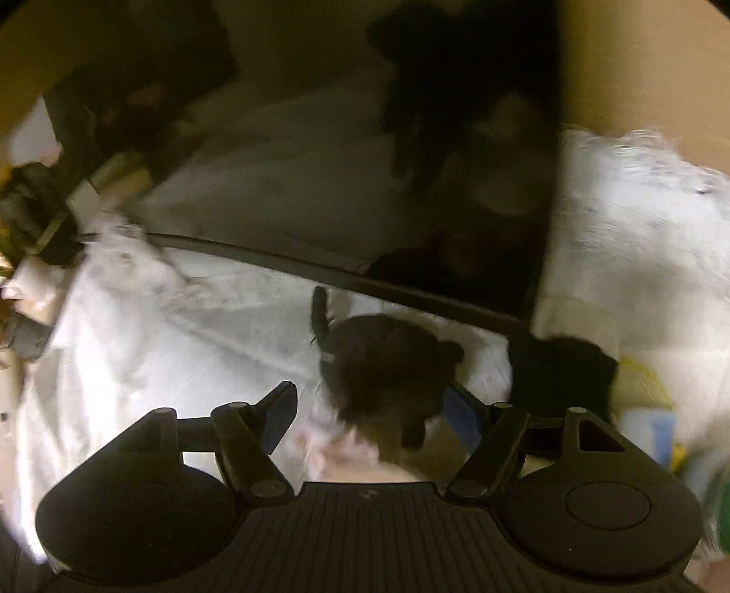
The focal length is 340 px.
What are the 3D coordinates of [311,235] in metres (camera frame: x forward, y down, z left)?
(0.188, -0.042, 0.033)

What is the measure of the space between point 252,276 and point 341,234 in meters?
0.155

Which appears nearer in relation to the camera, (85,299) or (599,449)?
(599,449)

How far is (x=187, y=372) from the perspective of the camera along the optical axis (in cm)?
25.1

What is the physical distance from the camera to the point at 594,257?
18.1 cm

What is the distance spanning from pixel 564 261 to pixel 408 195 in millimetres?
124

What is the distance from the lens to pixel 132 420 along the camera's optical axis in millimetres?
266

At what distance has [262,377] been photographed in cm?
22.6

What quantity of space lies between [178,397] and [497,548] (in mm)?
275

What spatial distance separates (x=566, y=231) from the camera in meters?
0.181

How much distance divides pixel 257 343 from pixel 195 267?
0.427 ft

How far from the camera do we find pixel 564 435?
70mm

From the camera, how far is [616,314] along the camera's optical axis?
18.8 cm

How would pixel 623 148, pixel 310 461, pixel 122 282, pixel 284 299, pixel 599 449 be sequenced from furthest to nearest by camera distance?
pixel 122 282, pixel 284 299, pixel 310 461, pixel 623 148, pixel 599 449

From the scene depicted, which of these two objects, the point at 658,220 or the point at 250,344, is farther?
the point at 250,344

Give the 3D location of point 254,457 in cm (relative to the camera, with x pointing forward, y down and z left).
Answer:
(6.6, 3.2, 2.5)

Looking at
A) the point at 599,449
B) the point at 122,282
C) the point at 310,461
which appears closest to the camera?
the point at 599,449

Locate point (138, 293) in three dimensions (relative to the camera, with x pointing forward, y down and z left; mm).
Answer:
(305, -17, 246)

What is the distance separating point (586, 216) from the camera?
17.0 cm

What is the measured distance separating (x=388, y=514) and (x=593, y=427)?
0.060 meters

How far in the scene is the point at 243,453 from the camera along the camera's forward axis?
0.218ft

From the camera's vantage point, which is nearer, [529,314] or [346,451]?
[529,314]

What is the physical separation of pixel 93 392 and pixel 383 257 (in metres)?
0.389
